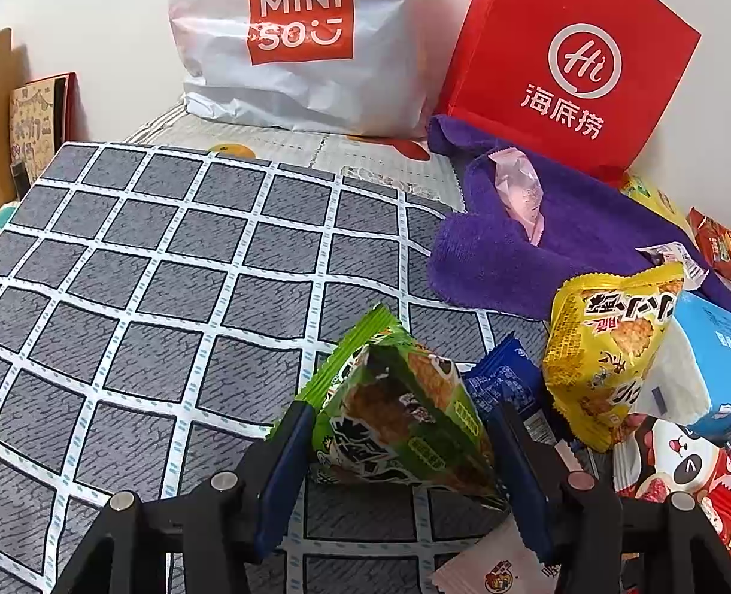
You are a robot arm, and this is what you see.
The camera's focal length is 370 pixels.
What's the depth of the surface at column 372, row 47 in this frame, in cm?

25.7 cm.

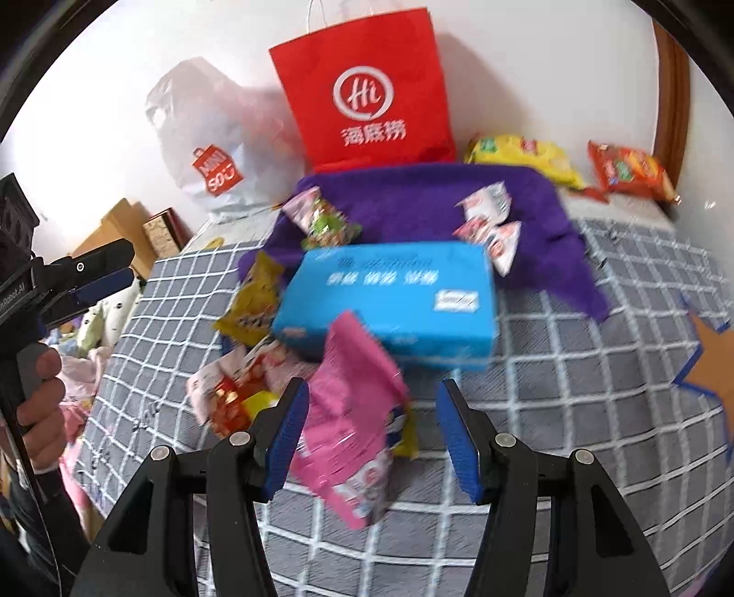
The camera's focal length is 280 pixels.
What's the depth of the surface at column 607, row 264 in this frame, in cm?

22.3 cm.

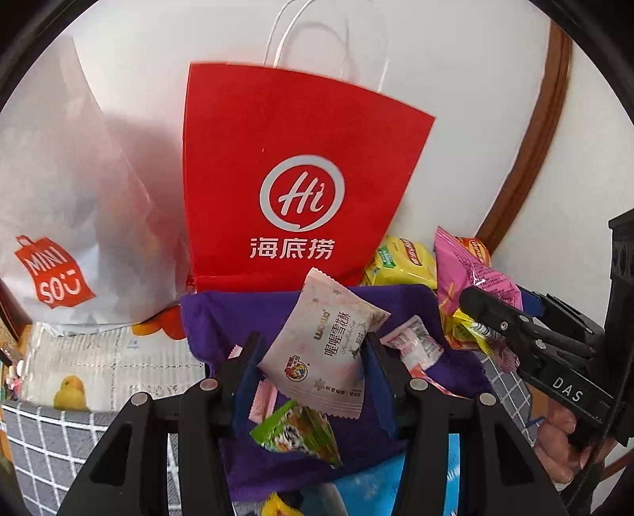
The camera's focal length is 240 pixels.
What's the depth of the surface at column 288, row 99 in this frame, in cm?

15.6 cm.

